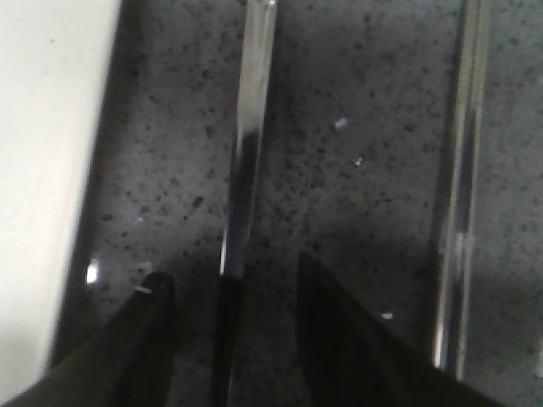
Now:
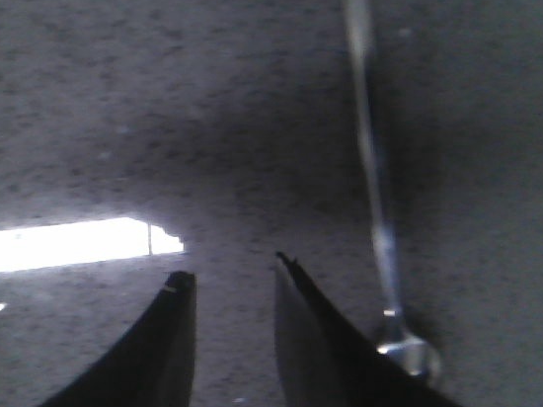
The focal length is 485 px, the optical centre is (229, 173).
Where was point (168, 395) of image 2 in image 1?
on the gripper
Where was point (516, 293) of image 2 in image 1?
out of view
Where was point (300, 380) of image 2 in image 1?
on the gripper
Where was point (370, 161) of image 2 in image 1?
out of view
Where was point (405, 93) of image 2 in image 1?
out of view
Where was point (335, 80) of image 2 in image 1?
out of view
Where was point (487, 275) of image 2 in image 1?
out of view
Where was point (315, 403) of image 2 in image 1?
on the gripper
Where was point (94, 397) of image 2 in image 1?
on the gripper
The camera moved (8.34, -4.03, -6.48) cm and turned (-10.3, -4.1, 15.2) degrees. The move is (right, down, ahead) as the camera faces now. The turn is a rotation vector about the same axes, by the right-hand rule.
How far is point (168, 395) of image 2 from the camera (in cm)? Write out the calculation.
Same point in image 1: it moves with the camera, so can't triangulate
Depth by eye ≈ 7.6 cm
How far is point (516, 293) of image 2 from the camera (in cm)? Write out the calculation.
Same point in image 1: out of view, so can't triangulate
Depth by eye ≈ 21.1 cm
